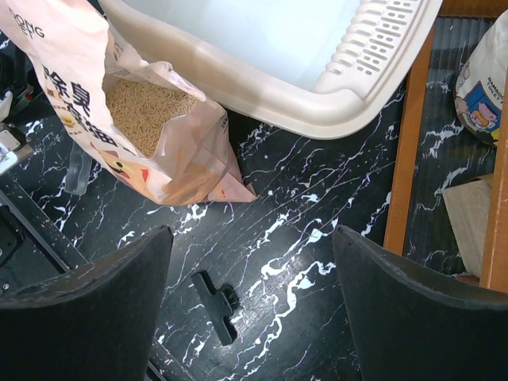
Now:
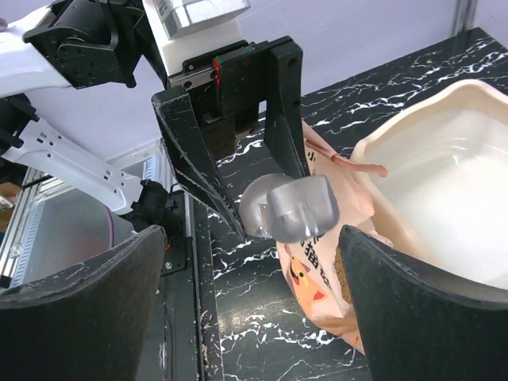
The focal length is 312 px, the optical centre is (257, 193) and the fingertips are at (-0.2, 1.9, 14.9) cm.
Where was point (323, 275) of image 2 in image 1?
[124, 147]
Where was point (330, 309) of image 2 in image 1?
[159, 180]
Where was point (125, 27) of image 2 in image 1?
out of view
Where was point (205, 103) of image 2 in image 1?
out of view
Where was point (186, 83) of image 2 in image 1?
out of view
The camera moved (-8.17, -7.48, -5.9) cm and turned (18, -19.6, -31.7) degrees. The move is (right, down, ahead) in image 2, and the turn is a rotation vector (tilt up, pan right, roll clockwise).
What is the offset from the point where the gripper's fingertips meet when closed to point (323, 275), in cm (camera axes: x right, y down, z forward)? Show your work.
Match in image 1: (124, 147)
Lens distortion: small
Without the rotation = (124, 147) rotated by (-18, 19.6, 31.7) degrees = (249, 212)
Disparity in x = 249 - 323 = -74 px
Pixels from centre = 249 - 257 = -8 px
Depth = (focal length · move right - pixels from centre · move ahead) / disparity = (312 · (-8.17) - (-8) · (-5.9)) / (-74) = (-2549.04 - 47.2) / (-74) = -2596.24 / (-74) = 35.1 cm
Right of the camera = (x - centre x) · depth / focal length = (323 - 257) · 35.1 / 312 = 7.4 cm
Down from the camera = (y - centre y) · depth / focal length = (275 - 193) · 35.1 / 312 = 9.2 cm
Offset = (right, down, depth) - fingertips = (7.4, 9.2, 35.1) - (-0.2, 1.9, 14.9) = (7.6, 7.3, 20.2) cm
Would closing now pinch that exact spot? no
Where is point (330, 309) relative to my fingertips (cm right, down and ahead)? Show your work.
Match in image 1: (159, 180)
Lens distortion: small
Without the rotation = (159, 180) rotated by (-18, 19.6, 31.7) degrees = (258, 254)
Disparity in x = 258 - 330 = -72 px
Pixels from centre = 258 - 257 = 1 px
Depth = (focal length · move right - pixels from centre · move ahead) / disparity = (312 · (-8.17) - 1 · (-5.9)) / (-72) = (-2549.04 - (-5.9)) / (-72) = -2543.14 / (-72) = 35.3 cm
Right of the camera ≈ 8.4 cm
Down from the camera ≈ 13.2 cm
Offset = (right, down, depth) - fingertips = (8.4, 13.2, 35.3) - (-0.2, 1.9, 14.9) = (8.6, 11.3, 20.4) cm
Would closing now pinch that exact spot? no
